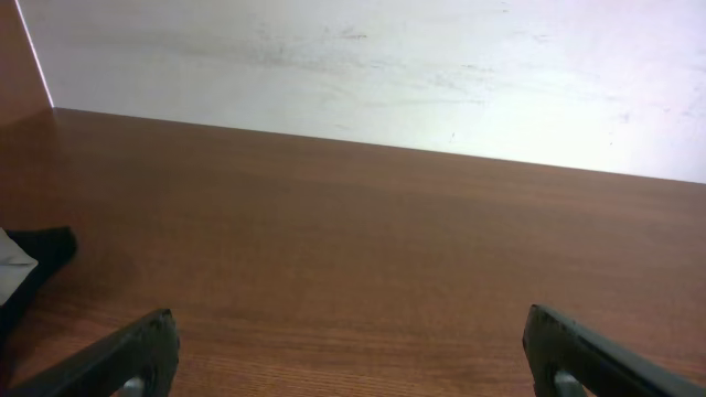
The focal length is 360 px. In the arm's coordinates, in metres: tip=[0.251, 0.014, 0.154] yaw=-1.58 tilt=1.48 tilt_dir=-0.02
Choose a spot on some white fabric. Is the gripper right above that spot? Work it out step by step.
White fabric: at (18, 264)
Where the gripper would land: below the picture
Gap right in the picture ≈ -0.266 m
Gap up in the picture ≈ 0.161 m
Picture right, in the arm's axes = (cos(yaw), sin(yaw)) = (cos(-1.58), sin(-1.58)) = (-0.009, -1.000)
Picture up, in the arm's axes = (-sin(yaw), cos(yaw)) = (1.000, -0.009)
Move = gap right × picture right + gap up × picture up = -0.266 × (-0.009, -1.000) + 0.161 × (1.000, -0.009) = (0.163, 0.265) m
Target = tip + move = (0.251, 0.014) + (0.163, 0.265) = (0.414, 0.279) m
Distance to move = √(0.163² + 0.265²) = 0.311 m
Lined up (within 0.02 m)? 0.311 ≥ 0.02, so no
